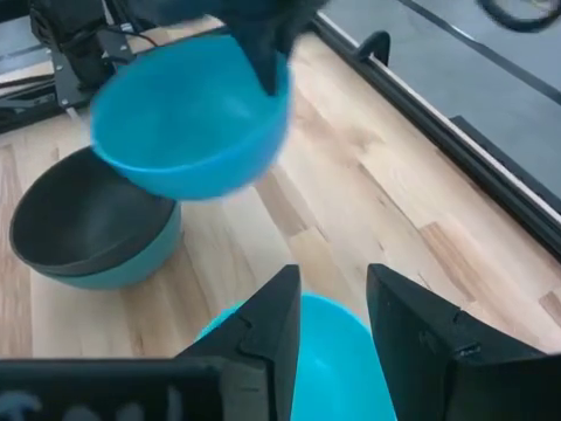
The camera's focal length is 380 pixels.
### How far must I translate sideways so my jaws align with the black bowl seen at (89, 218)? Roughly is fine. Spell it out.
two hundred twenty-six millimetres left

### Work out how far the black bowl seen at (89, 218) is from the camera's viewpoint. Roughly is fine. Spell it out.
three hundred ninety millimetres

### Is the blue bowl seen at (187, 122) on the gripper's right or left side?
left

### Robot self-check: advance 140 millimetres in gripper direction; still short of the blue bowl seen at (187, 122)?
yes

